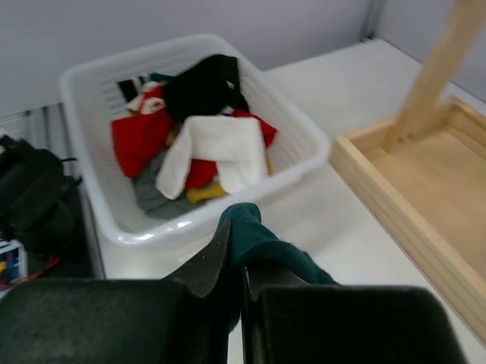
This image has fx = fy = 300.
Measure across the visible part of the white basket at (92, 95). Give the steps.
Actual size ≈ 26.6 cm
Edge pixels: (81, 171), (294, 106)
Apparent size = √((294 - 81)² + (171 - 106)²) = 223 px
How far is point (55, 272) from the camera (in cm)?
35.0
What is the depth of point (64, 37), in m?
0.498
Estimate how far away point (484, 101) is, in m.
0.582
